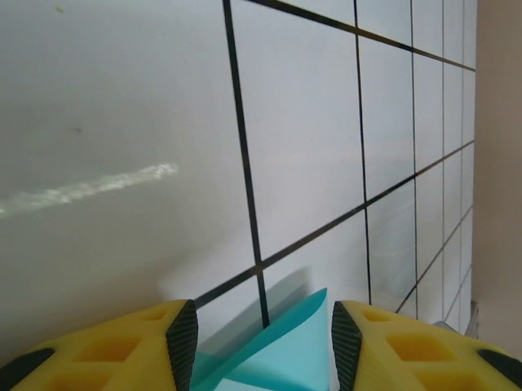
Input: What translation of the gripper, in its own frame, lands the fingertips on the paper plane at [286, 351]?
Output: 9 mm right / 40 mm down / 19 mm forward
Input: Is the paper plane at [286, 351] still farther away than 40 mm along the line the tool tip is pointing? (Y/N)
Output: N
